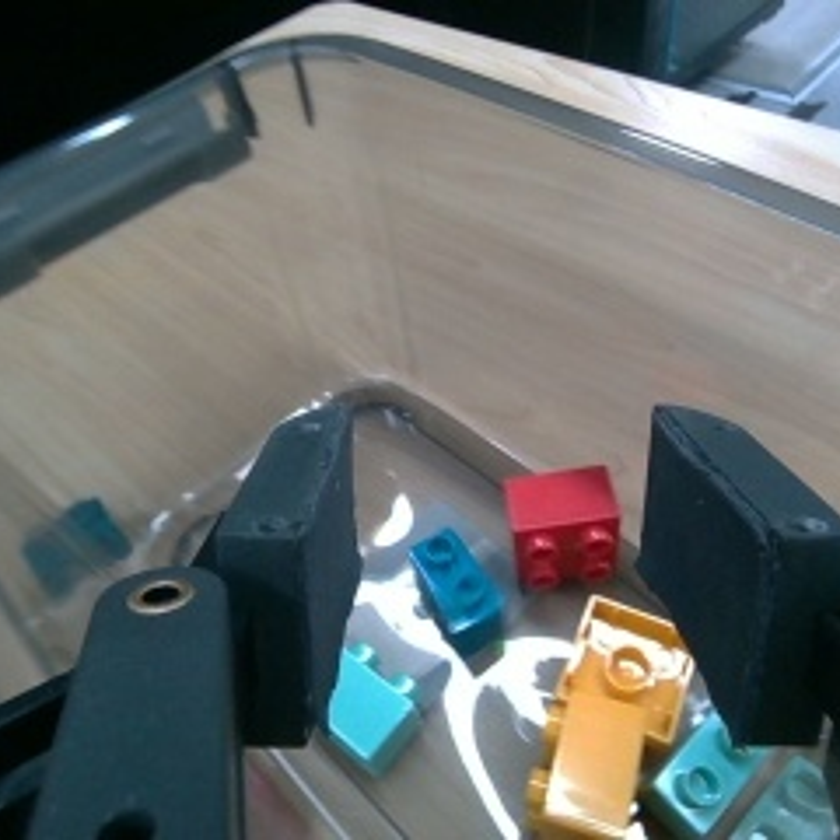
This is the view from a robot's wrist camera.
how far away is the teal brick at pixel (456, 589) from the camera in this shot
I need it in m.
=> 0.219
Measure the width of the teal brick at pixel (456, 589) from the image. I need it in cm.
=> 2.1
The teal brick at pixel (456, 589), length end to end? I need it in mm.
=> 35
